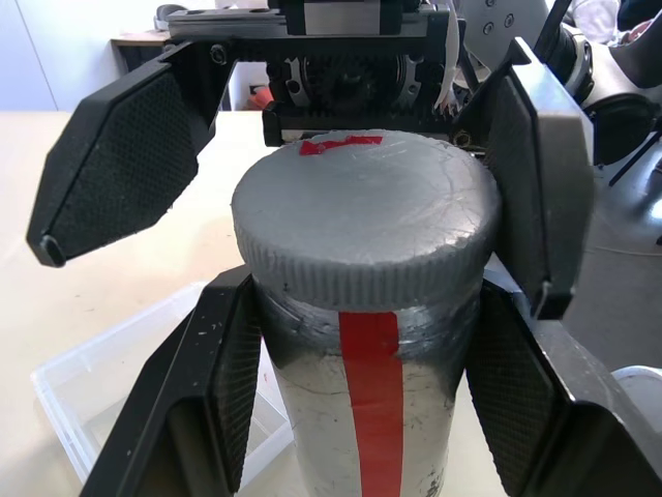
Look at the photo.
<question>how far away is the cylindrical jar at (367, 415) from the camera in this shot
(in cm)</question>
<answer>7.5 centimetres</answer>
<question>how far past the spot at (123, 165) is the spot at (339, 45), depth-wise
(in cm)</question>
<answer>2.8 centimetres</answer>
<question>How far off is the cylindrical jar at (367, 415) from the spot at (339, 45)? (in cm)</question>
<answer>8.5 centimetres</answer>
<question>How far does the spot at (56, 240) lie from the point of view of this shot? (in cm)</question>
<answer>6.4 centimetres</answer>
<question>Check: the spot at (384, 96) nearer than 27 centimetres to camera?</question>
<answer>yes</answer>
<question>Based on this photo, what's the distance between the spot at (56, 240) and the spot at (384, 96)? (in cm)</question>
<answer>8.6 centimetres</answer>
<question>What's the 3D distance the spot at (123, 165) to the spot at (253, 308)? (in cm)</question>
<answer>3.6 centimetres</answer>
